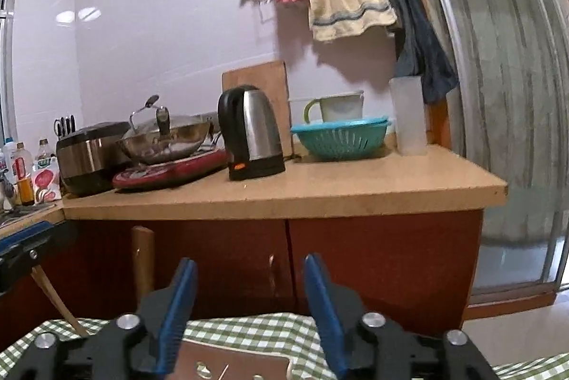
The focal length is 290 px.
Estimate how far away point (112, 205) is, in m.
0.706
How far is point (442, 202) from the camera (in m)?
0.399
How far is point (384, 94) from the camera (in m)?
0.895
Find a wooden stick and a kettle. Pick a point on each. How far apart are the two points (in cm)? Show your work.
Wooden stick: at (39, 275), depth ≈ 18.8 cm
Kettle: at (246, 114), depth ≈ 67.8 cm
Gap across the image ≈ 30.1 cm
Depth gap = 67.8 - 18.8 = 49.0 cm
Straight-line distance = √(gap across the image² + depth gap²) = √(30.1² + 49.0²) = 57.5 cm
